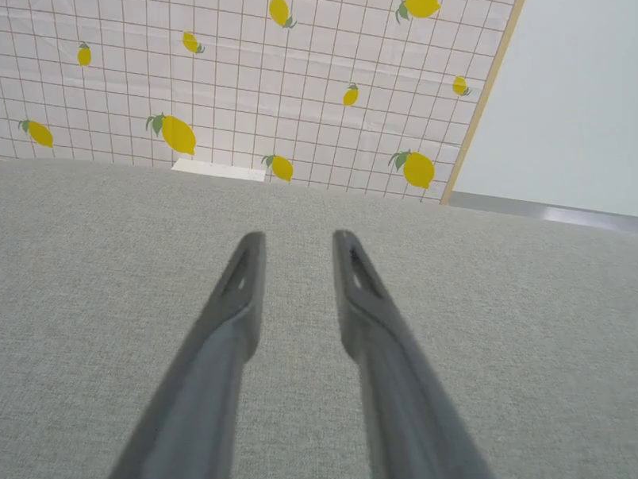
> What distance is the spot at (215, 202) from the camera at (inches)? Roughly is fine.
15 in.
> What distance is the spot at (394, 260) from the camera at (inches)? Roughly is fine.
14 in.
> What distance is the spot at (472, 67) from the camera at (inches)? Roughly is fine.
33 in.
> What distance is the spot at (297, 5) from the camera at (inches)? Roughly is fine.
30 in.
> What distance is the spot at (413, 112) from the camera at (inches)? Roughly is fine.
35 in.
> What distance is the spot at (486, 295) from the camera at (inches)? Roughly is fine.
13 in.
